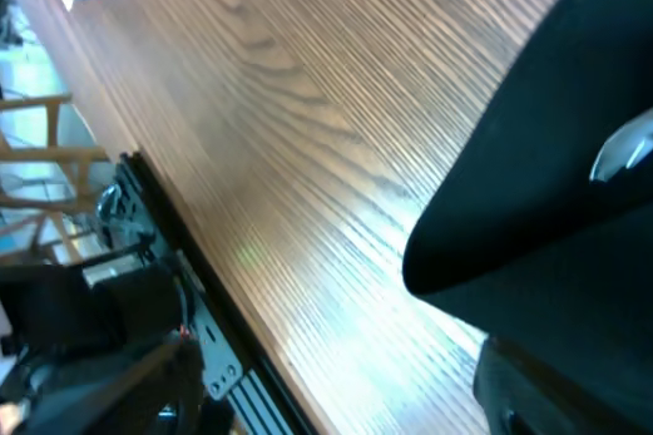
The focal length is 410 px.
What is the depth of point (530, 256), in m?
0.186
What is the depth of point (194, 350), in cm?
9.3
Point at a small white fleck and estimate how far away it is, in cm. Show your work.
Position in the image: (632, 143)
Edges: (616, 130), (643, 158)
Apparent size = √((643 − 616)² + (158 − 130)²) = 39 px
Real size ≈ 1.5 cm
Distance from the camera = focal length × real size / apparent size = 410 × 1.5 / 39 = 15.8 cm
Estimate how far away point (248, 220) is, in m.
0.329
